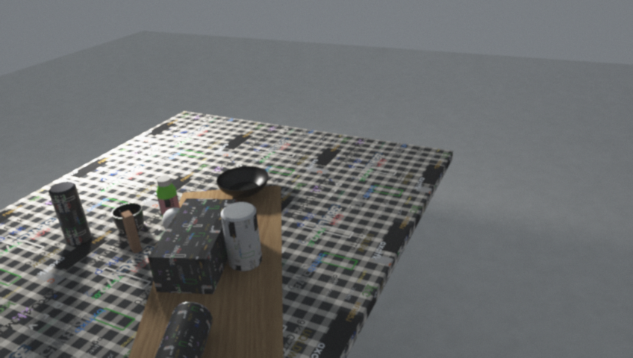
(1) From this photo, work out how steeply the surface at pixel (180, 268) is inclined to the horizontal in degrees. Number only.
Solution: 90
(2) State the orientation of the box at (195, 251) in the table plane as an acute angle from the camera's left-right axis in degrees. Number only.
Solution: 84
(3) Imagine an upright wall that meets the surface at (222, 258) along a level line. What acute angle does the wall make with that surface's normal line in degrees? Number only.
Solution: 90
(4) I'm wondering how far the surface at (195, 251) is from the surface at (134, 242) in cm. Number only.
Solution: 20
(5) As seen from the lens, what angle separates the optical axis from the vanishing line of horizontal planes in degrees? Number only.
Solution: 29
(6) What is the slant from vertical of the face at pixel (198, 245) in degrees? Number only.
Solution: 90
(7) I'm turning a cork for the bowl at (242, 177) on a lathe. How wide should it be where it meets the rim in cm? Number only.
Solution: 12
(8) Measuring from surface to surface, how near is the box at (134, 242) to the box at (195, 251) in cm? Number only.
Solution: 8
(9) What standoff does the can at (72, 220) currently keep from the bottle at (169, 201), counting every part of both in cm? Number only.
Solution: 15
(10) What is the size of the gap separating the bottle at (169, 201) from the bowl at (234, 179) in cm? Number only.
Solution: 10
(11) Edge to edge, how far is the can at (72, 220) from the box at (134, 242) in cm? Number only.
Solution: 11
